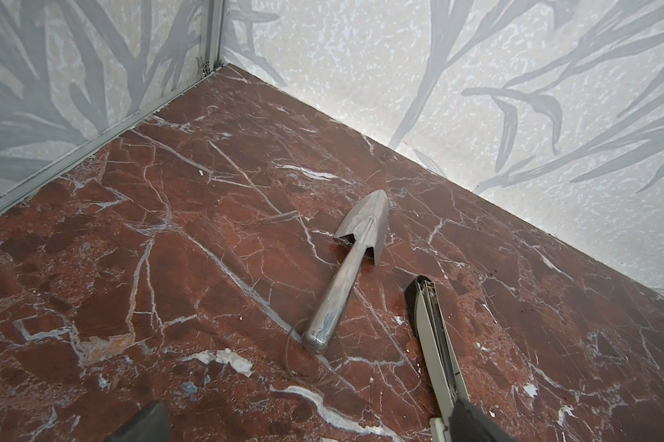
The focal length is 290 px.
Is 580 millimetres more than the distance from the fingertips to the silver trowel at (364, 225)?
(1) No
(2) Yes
(2)
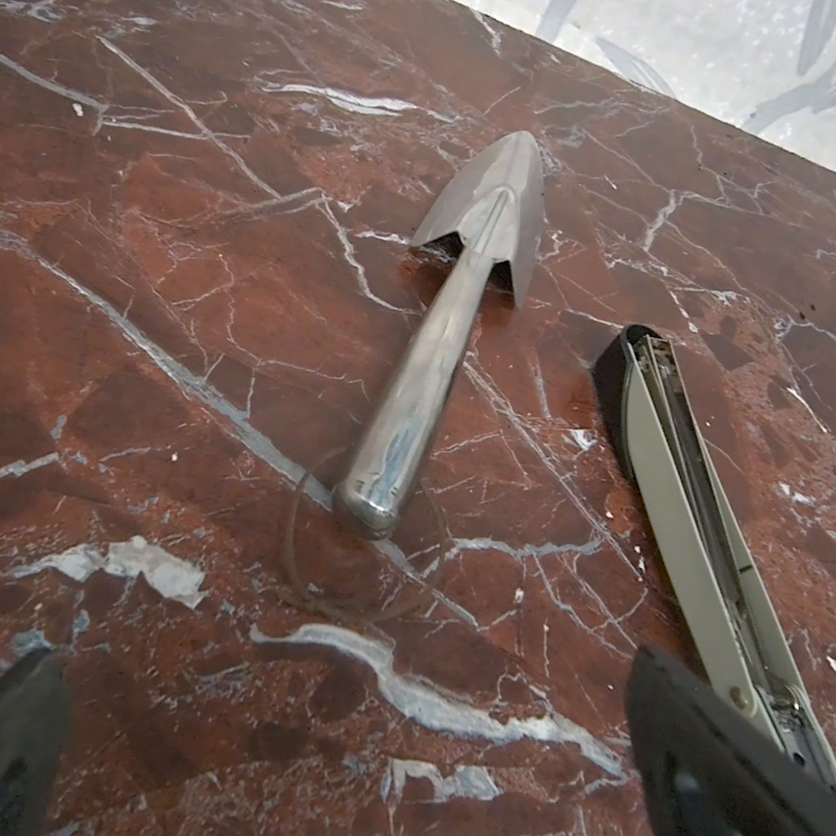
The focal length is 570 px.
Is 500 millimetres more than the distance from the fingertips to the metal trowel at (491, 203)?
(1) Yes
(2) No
(1)
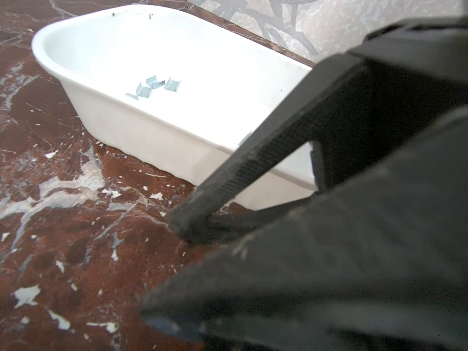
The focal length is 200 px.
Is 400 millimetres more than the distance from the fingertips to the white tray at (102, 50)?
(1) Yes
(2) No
(1)
